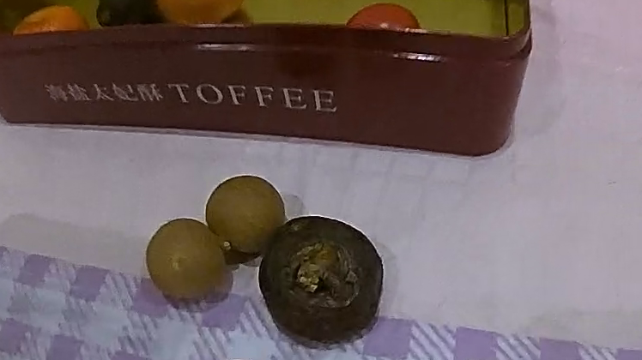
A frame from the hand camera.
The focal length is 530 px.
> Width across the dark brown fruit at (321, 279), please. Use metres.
0.035 m.
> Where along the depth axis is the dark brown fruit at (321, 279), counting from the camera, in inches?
5.4 in.
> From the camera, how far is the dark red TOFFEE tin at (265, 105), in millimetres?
176 mm.
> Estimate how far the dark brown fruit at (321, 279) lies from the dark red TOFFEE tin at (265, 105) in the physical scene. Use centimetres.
7.2 cm.
